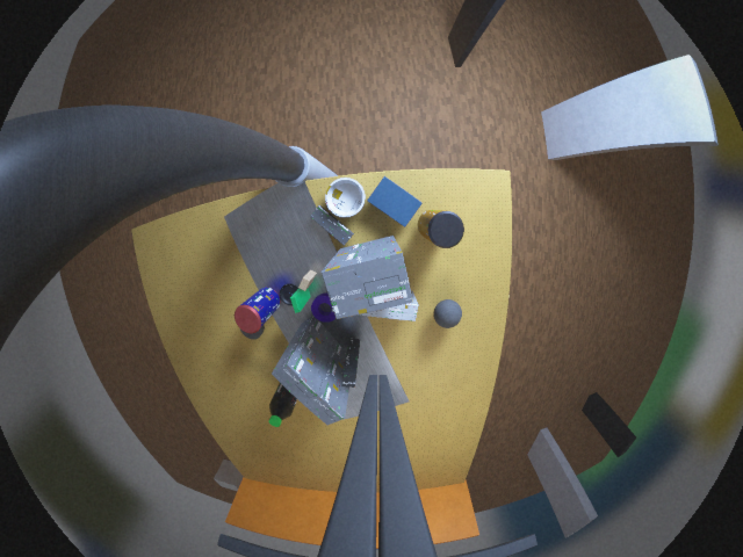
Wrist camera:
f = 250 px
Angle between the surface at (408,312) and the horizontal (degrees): 0 degrees
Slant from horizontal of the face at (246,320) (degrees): 0 degrees
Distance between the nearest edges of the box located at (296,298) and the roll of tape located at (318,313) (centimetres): 1.0 centimetres
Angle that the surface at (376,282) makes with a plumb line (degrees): 90 degrees
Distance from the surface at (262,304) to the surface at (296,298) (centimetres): 8.3 centimetres
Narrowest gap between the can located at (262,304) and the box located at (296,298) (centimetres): 6.7 centimetres
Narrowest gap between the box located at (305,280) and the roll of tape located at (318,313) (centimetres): 3.4 centimetres
